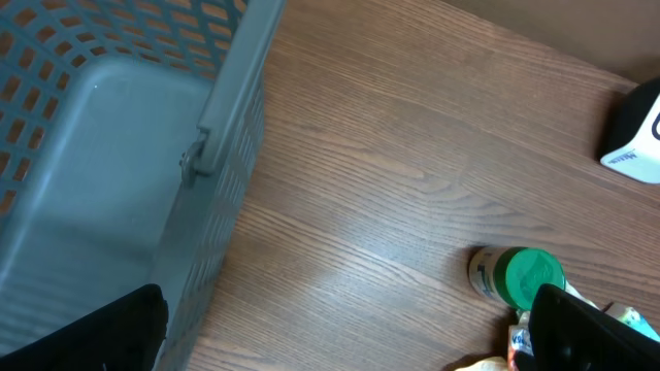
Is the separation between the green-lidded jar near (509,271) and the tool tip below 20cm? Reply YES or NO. NO
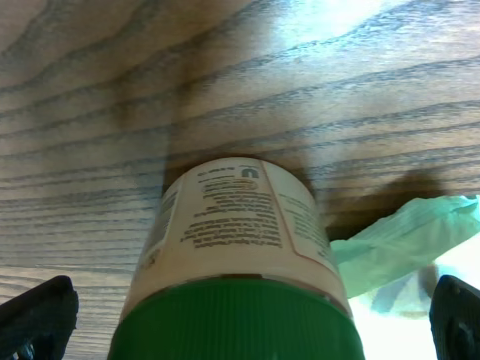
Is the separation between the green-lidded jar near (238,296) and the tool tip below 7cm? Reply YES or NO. YES
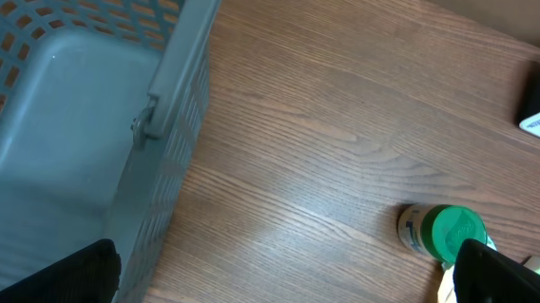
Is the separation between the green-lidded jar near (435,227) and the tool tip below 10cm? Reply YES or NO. NO
